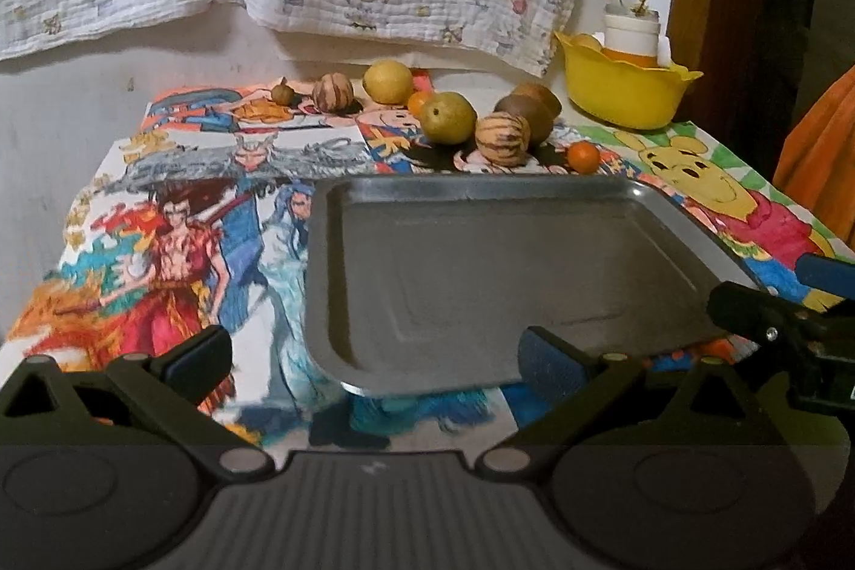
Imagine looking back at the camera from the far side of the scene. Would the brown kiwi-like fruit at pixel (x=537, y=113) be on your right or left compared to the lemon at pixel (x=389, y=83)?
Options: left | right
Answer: left
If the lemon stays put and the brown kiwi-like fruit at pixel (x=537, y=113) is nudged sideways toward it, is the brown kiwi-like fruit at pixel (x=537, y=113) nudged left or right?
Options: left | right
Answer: left
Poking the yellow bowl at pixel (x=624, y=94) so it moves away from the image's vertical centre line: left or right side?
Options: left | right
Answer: left
